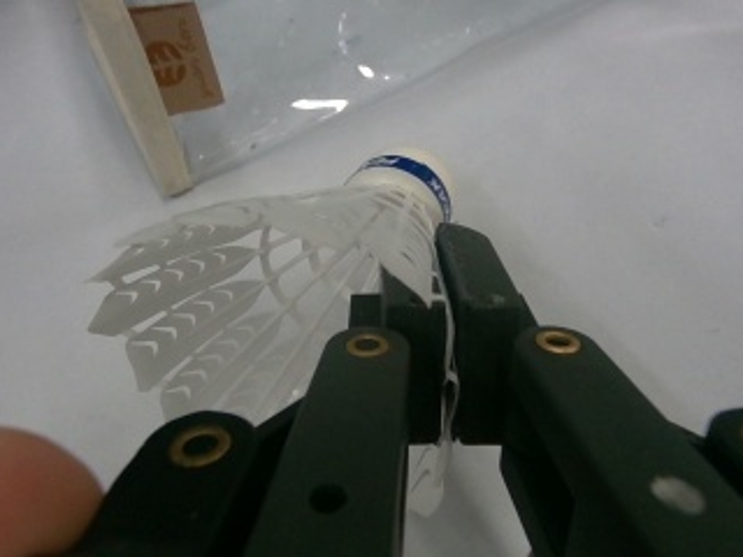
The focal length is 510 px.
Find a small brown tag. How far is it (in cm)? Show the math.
Location: (168, 24)
Edges: (152, 63), (208, 46)
Apparent size = sqrt((208 - 152)**2 + (63 - 46)**2) = 59 px
Real size ~ 1.6 cm
Distance = focal length * real size / apparent size = 510 * 1.6 / 59 = 13.8 cm
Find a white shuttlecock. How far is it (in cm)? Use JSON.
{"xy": [235, 279], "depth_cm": 13.7}
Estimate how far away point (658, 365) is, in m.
0.123
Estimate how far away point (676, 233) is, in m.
0.141
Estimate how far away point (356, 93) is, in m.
0.191
